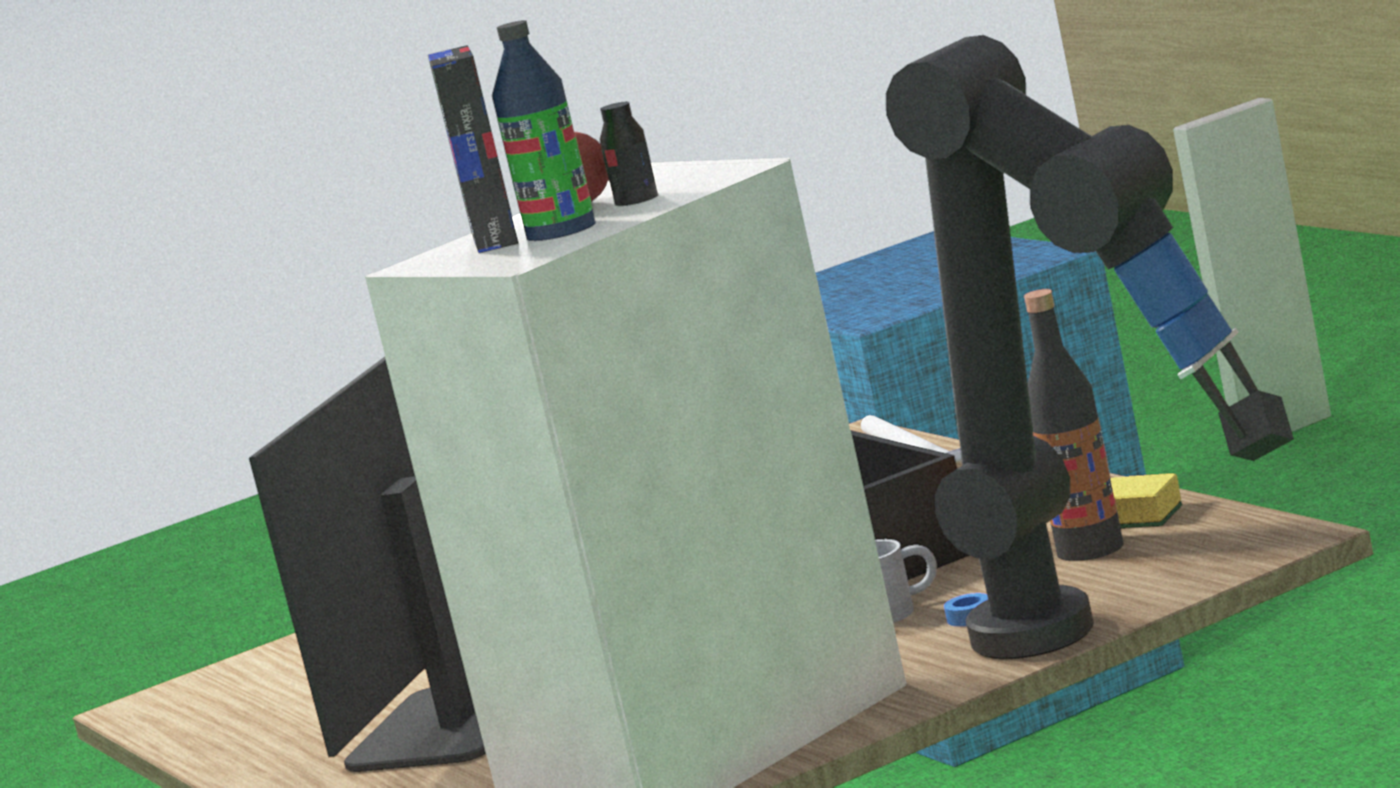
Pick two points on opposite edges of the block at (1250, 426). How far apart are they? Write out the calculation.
Physical size: about 6.3 cm
Edge pixels: (1225, 435), (1286, 415)
Apparent size = sqrt((1286 - 1225)^2 + (435 - 415)^2) = 64 px
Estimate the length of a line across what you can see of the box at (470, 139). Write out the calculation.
Physical size: about 19.7 cm
Edge pixels: (449, 49), (497, 248)
Apparent size = sqrt((497 - 449)^2 + (248 - 49)^2) = 205 px
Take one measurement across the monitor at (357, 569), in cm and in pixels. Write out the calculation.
Physical size: about 40.5 cm
Edge pixels: (316, 407), (408, 766)
Apparent size = sqrt((408 - 316)^2 + (766 - 407)^2) = 371 px
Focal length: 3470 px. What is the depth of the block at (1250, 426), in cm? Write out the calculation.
Distance from the camera = focal length * physical size / apparent size = 3470 * 6.3 / 64 = 341.6 cm
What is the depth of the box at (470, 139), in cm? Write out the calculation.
Distance from the camera = focal length * physical size / apparent size = 3470 * 19.7 / 205 = 333.5 cm
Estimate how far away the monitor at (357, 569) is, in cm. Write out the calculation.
Distance from the camera = focal length * physical size / apparent size = 3470 * 40.5 / 371 = 378.8 cm
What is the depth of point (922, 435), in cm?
449.4
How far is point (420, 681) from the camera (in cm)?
397.2
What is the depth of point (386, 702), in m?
3.657
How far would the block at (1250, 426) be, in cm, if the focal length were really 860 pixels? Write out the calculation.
Distance from the camera = focal length * physical size / apparent size = 860 * 6.3 / 64 = 84.7 cm
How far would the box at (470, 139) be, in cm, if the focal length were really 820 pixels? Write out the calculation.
Distance from the camera = focal length * physical size / apparent size = 820 * 19.7 / 205 = 78.8 cm
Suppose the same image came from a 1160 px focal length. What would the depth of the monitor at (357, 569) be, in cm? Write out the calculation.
Distance from the camera = focal length * physical size / apparent size = 1160 * 40.5 / 371 = 126.6 cm
